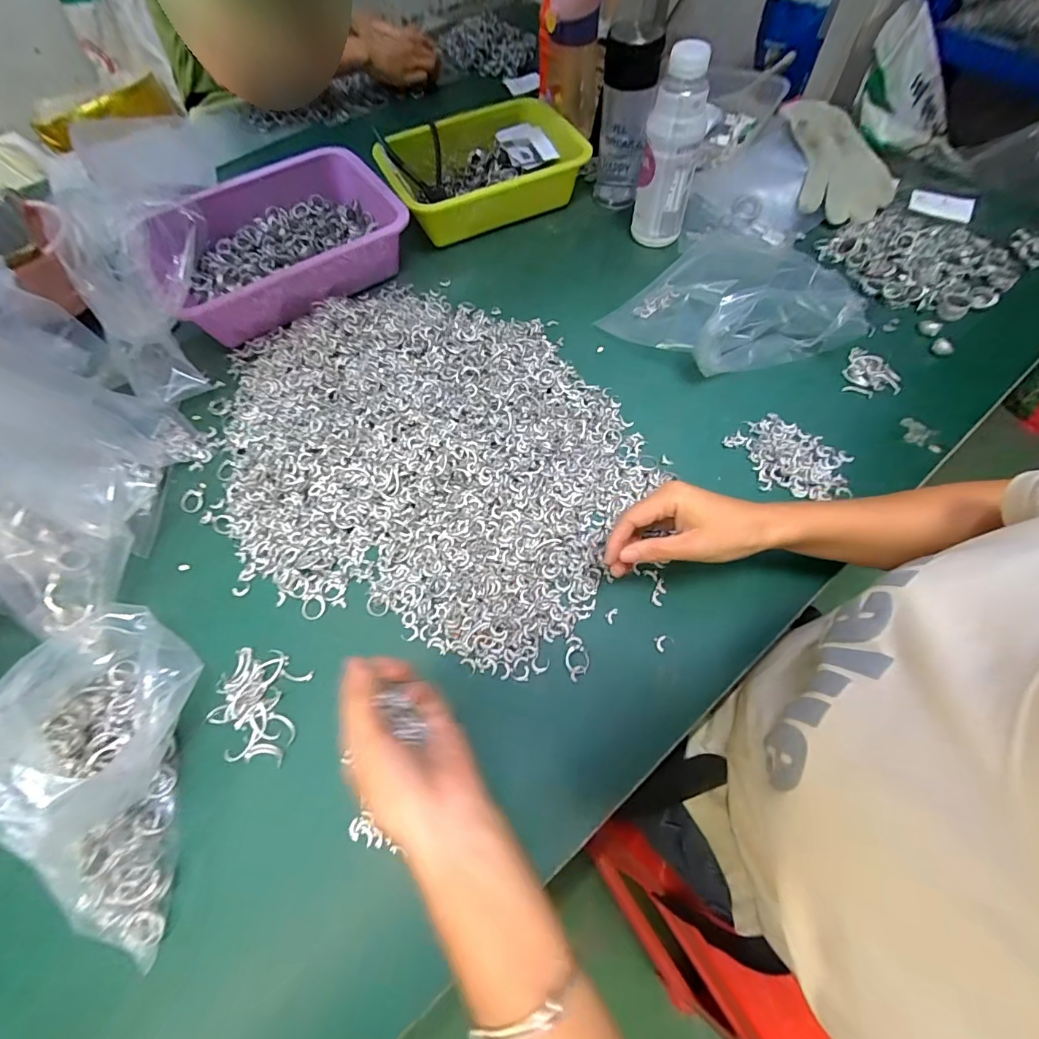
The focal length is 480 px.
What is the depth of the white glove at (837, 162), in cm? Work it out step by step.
Opposite edges: (833, 105), (833, 226)
Real size ≈ 16.5 cm
Size in the image = 226 - 105 = 121 px
Depth = focal length * real size / size in the image = 480 * 16.5 / 121 = 65.5 cm
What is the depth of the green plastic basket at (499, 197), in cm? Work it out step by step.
Opposite edges: (401, 201), (586, 138)
Real size ≈ 28.1 cm
Size in the image = sqrt((586 - 401)^2 + (201 - 138)^2) = 195 px
Depth = focal length * real size / size in the image = 480 * 28.1 / 195 = 69.2 cm
